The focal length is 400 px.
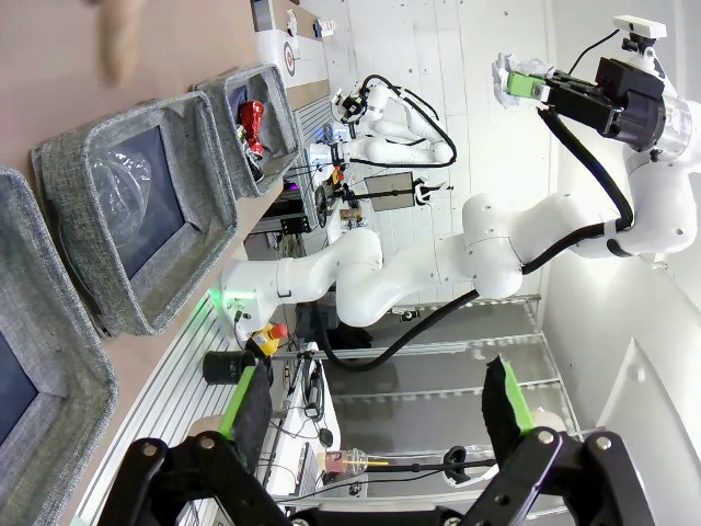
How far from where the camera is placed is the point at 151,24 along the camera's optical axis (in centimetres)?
45.6

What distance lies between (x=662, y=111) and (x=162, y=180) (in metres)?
0.635

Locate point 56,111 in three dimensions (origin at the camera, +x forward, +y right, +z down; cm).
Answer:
(30.6, -31.1, -16.4)

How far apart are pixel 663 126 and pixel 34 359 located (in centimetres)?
66.6

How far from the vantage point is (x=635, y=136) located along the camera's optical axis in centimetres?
33.6

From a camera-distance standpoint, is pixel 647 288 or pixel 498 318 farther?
pixel 498 318

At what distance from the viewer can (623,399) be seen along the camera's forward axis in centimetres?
241.1

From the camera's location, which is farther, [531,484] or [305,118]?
[305,118]

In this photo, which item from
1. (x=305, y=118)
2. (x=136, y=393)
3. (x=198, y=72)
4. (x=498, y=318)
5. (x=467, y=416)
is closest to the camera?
(x=136, y=393)

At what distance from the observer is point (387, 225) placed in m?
3.972

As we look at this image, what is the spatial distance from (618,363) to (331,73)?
3484 millimetres

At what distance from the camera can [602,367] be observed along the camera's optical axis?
2775mm

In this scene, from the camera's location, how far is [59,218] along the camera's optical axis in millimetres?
295

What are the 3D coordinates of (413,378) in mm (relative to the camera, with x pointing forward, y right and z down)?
(3720, 565, 1065)

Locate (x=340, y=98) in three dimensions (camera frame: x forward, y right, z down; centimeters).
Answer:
(178.4, -7.2, -81.5)

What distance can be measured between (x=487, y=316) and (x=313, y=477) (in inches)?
140.45

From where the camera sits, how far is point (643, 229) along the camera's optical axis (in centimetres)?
42.4

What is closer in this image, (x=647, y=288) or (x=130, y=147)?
(x=130, y=147)

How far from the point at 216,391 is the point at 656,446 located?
2.717 metres

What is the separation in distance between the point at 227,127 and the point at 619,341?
10.017ft

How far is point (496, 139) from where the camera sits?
11.429ft

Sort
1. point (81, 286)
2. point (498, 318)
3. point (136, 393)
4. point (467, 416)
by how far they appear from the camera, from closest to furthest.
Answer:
point (81, 286) < point (136, 393) < point (467, 416) < point (498, 318)

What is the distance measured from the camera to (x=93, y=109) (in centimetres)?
36.5
